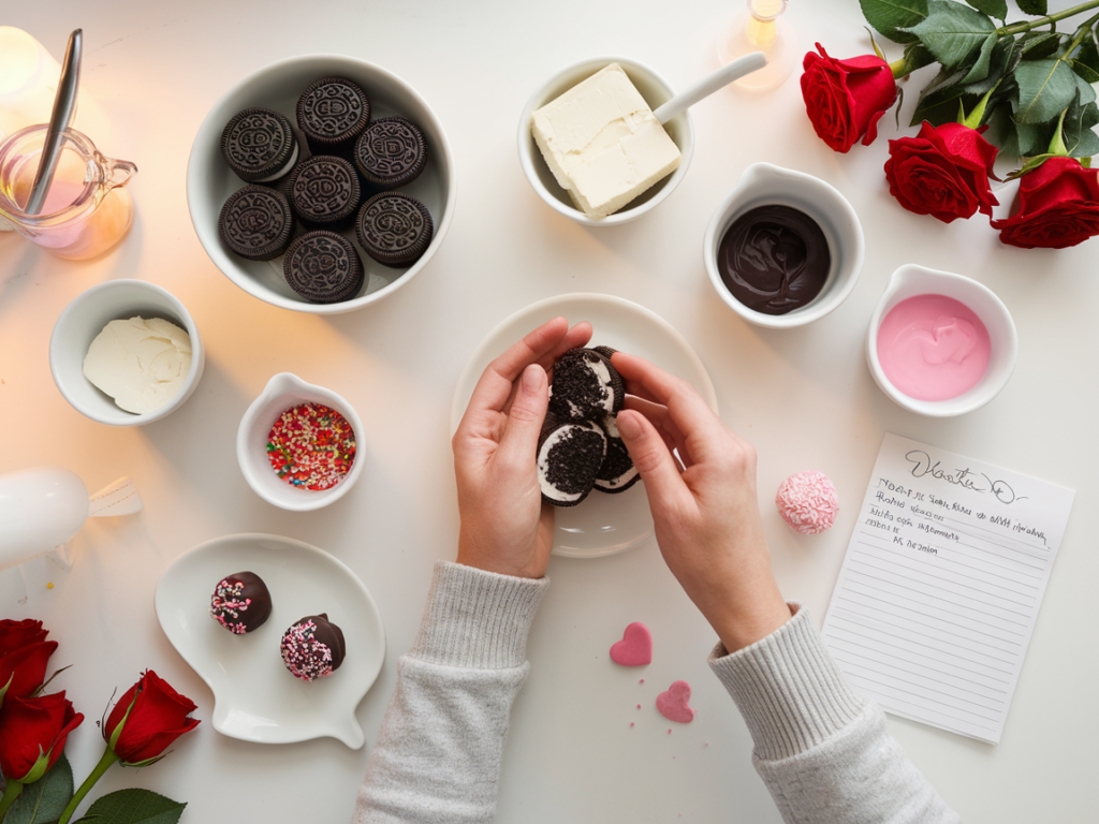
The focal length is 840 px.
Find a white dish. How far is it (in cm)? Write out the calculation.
Location: (286, 101)
Endpoints: (189, 209), (444, 134)
Span in the image = √((444 − 189)² + (209 − 134)²) = 266 px
Physical span ≈ 17.0 cm
Depth = focal length × physical span ÷ span in the image = 840 × 17.0 ÷ 266 = 53.7 cm
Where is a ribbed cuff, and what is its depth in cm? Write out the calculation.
Location: (787, 689)
Endpoints: (752, 644), (825, 738)
Span in the image = √((825 − 752)² + (738 − 644)²) = 119 px
Physical span ≈ 7.0 cm
Depth = focal length × physical span ÷ span in the image = 840 × 7.0 ÷ 119 = 49.4 cm
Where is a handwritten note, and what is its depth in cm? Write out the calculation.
Location: (943, 586)
Endpoints: (919, 720), (967, 458)
Span in the image = √((967 − 919)² + (720 − 458)²) = 266 px
Physical span ≈ 18.5 cm
Depth = focal length × physical span ÷ span in the image = 840 × 18.5 ÷ 266 = 58.4 cm
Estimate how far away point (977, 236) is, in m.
0.59
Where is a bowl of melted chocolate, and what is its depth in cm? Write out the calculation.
Location: (782, 248)
Endpoints: (767, 165), (797, 325)
Span in the image = √((797 − 767)² + (325 − 165)²) = 163 px
Physical span ≈ 10.9 cm
Depth = focal length × physical span ÷ span in the image = 840 × 10.9 ÷ 163 = 56.2 cm
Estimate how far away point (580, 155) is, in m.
0.54
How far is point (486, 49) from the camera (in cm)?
59.8
